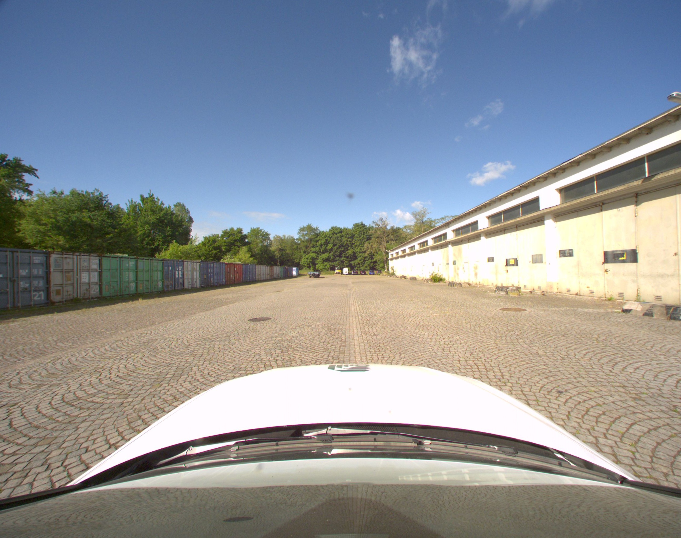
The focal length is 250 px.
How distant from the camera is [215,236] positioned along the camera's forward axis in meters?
73.3

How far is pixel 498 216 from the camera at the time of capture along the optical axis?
1647cm

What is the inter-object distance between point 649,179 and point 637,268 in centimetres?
286

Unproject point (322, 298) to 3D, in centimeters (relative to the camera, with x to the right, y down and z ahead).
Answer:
(-127, 172, 1431)

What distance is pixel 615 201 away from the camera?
9.24 m

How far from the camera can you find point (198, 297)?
16.4 metres

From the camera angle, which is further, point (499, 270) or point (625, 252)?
point (499, 270)

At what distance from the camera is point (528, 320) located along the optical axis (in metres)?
6.52

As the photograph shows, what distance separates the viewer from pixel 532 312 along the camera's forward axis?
757 centimetres

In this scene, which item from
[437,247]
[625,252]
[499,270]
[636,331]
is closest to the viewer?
[636,331]

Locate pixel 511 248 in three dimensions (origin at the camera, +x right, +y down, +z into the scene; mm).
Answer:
(9973, -1149, 15296)

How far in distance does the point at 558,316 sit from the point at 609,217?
5833 mm

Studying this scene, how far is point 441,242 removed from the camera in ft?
84.0

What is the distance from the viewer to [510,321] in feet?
21.3

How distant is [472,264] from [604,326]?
50.3 feet

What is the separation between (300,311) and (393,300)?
4.84 metres

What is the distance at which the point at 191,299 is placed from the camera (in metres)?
15.2

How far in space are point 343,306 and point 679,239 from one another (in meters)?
10.9

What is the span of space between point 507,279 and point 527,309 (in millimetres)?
8762

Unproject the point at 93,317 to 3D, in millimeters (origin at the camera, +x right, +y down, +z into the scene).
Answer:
(-9135, 1810, 9237)

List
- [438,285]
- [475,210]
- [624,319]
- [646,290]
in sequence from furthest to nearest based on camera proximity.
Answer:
[438,285] → [475,210] → [646,290] → [624,319]

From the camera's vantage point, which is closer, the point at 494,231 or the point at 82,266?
the point at 82,266

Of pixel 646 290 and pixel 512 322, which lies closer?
pixel 512 322
